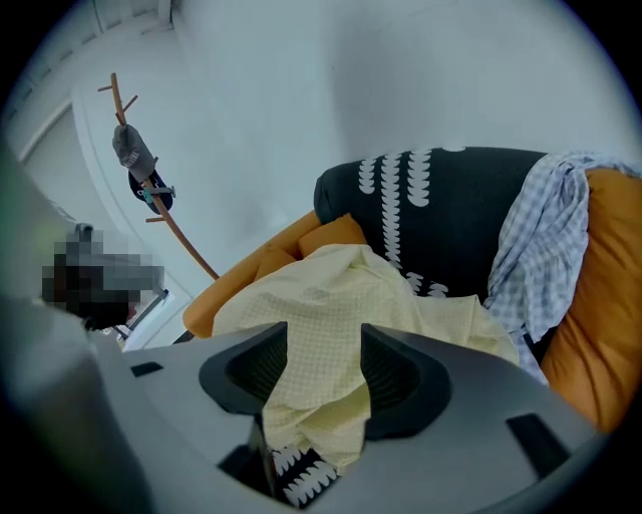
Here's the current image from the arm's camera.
> Pick the nearer of pixel (381,372) and pixel (229,204).
pixel (381,372)
> Is pixel (341,240) at less than 200 millimeters from the camera?
No.
> Am I right that pixel (210,239) is closer to the camera than pixel (384,252), or not?
No.
> Out of pixel (274,291) and pixel (184,256), which is closer in?
pixel (274,291)
> Estimate the real-world distance between pixel (184,256) and pixel (381,372). Use mm. Number only.
1661
